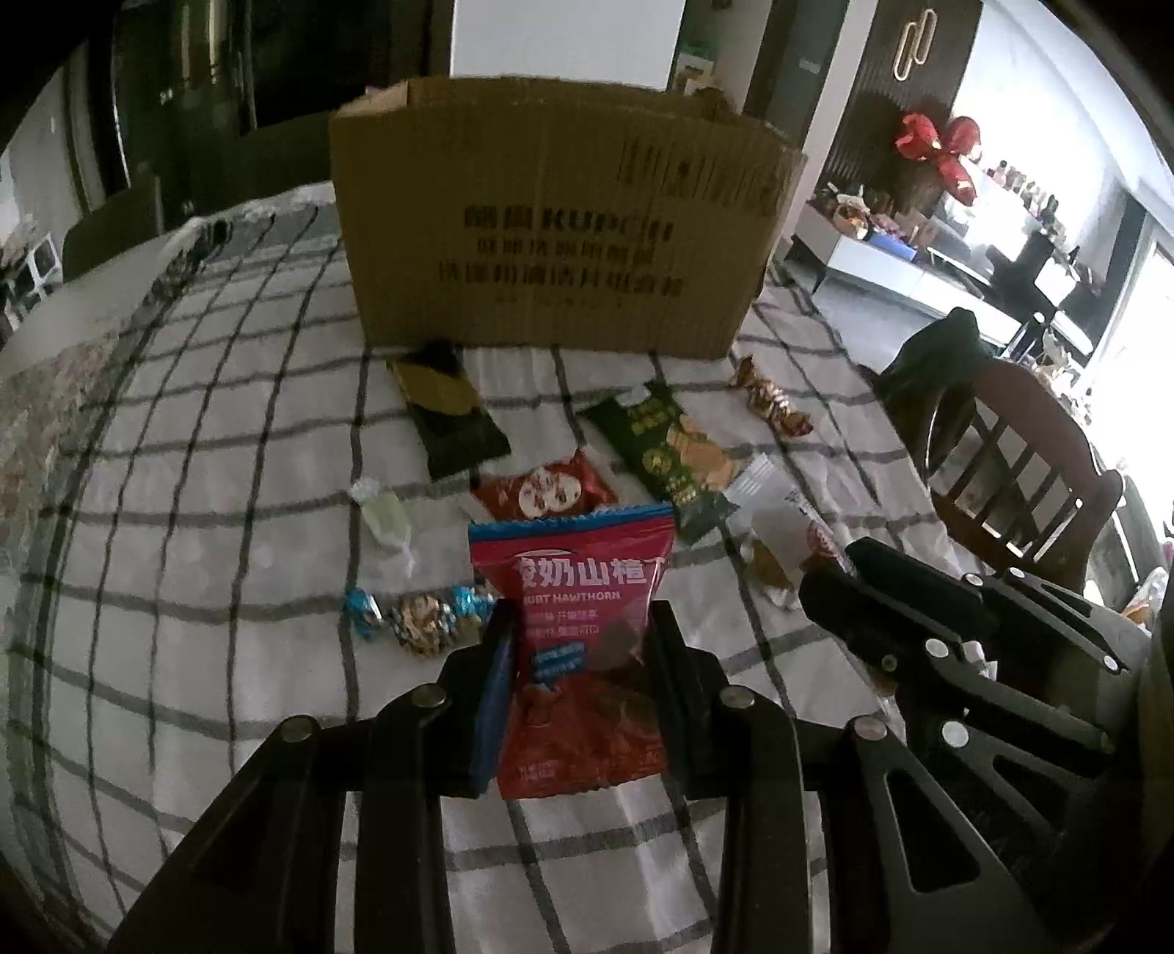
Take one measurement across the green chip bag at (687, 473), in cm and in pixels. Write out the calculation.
Physical size ≈ 8.1 cm
Endpoints: (624, 394), (723, 518)
Apparent size = √((723 - 624)² + (518 - 394)²) = 159 px
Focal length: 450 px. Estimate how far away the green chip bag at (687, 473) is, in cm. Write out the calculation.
Distance = focal length · physical size / apparent size = 450 · 8.1 / 159 = 22.9 cm
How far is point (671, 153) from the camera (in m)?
0.16
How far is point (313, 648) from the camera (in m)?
0.15
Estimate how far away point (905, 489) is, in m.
0.24
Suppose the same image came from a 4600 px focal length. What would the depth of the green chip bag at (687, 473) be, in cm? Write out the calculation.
Distance = focal length · physical size / apparent size = 4600 · 8.1 / 159 = 234.3 cm
